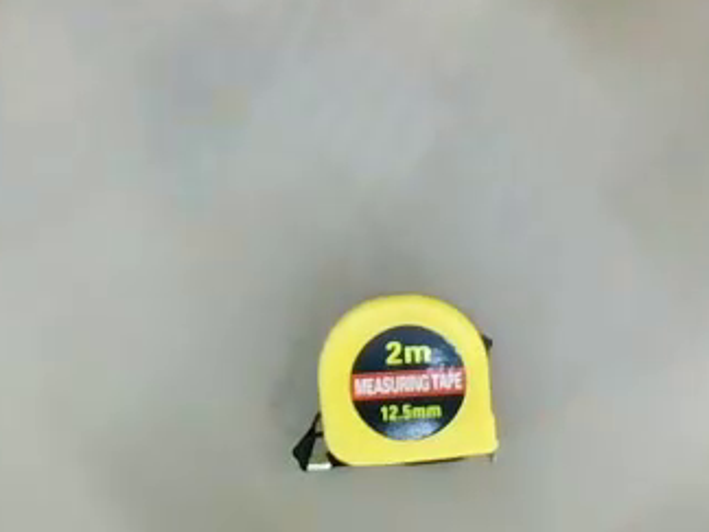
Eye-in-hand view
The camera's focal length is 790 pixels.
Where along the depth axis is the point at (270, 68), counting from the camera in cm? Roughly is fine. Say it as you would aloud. Twenty-eight centimetres
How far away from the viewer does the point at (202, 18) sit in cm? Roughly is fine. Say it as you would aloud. Twenty-eight centimetres
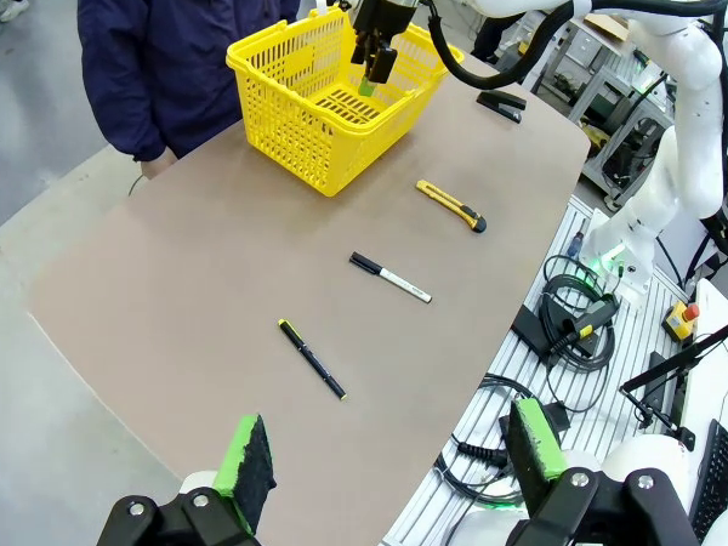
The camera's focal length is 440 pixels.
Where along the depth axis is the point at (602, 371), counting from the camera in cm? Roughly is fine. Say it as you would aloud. Eighty-five centimetres
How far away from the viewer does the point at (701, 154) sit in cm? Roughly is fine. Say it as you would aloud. Sixty-four centimetres
